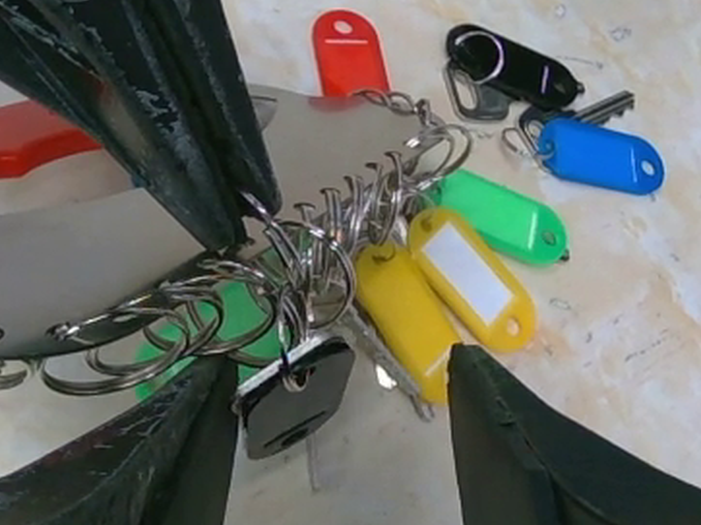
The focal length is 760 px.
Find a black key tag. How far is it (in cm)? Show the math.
Location: (494, 62)
Edges: (446, 42), (576, 98)
Size in pixels = sqrt((576 - 446)^2 + (98 - 42)^2) = 142 px
Actual size ≈ 4.9 cm
Depth = focal length * actual size / size in pixels = 760 * 4.9 / 142 = 26.2 cm
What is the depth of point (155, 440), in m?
0.097
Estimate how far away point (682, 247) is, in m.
0.255
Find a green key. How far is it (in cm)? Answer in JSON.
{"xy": [516, 223], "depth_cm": 23.2}
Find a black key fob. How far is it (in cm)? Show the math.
Location: (293, 396)
Edges: (244, 429), (353, 359)
Size in pixels = sqrt((353 - 244)^2 + (429 - 359)^2) = 130 px
Actual size ≈ 2.2 cm
Depth = focal length * actual size / size in pixels = 760 * 2.2 / 130 = 12.9 cm
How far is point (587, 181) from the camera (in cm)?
24.9
